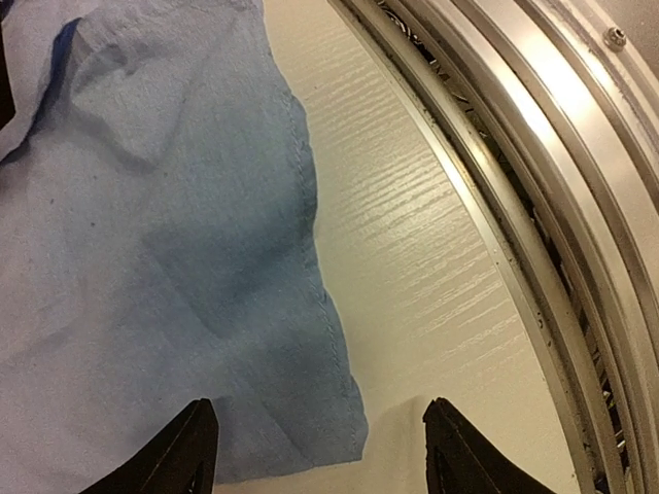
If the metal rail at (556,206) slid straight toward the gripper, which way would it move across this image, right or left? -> Left
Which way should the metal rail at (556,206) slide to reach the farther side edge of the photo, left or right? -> Left
